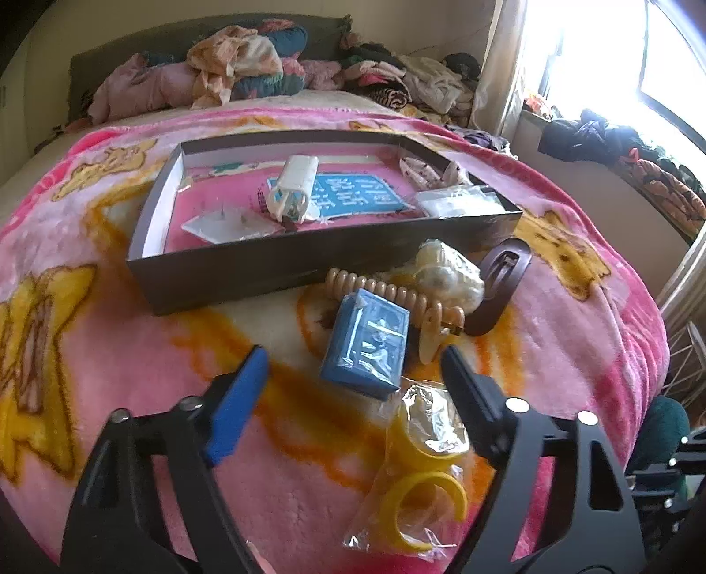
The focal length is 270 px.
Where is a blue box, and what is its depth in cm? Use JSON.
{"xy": [364, 359], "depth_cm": 10.3}
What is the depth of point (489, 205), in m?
0.205
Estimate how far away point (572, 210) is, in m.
0.358
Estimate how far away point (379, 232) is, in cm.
15.2
